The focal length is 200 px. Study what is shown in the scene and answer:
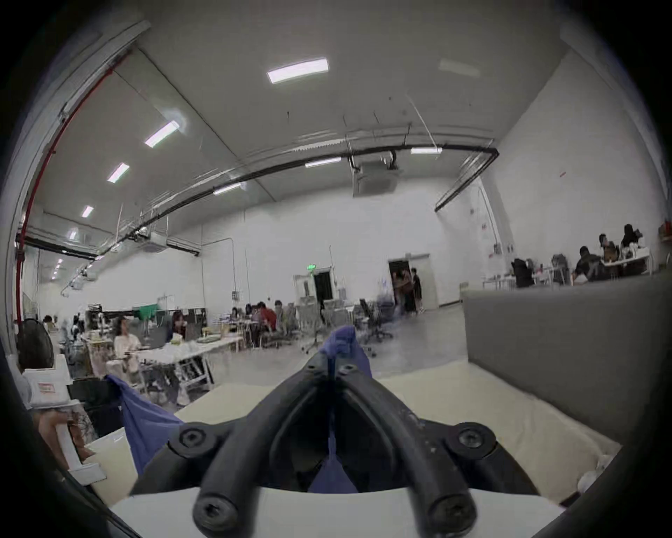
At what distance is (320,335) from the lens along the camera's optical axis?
4.320 m

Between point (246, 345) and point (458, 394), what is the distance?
213.18 inches

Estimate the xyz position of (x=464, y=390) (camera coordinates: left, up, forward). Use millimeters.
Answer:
(-694, -653, 801)

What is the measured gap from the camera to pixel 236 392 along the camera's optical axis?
1215mm

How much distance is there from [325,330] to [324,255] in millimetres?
2479

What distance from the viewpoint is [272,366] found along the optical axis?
3335 mm

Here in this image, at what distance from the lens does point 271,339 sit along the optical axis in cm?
494.7

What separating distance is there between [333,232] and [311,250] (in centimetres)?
85.2

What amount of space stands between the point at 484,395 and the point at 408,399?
0.418 metres

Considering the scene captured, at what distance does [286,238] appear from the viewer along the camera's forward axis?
6.105 meters

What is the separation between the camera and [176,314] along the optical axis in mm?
2384

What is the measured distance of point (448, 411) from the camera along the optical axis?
0.682 meters

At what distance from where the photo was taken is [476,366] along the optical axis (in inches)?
39.44

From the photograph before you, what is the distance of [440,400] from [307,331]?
369.4cm

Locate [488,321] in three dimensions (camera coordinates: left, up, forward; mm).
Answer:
(-893, -303, 920)

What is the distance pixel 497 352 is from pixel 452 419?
1.599 ft

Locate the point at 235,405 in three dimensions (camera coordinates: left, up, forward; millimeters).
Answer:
(669, -904, 1019)

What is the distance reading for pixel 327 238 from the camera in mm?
6018
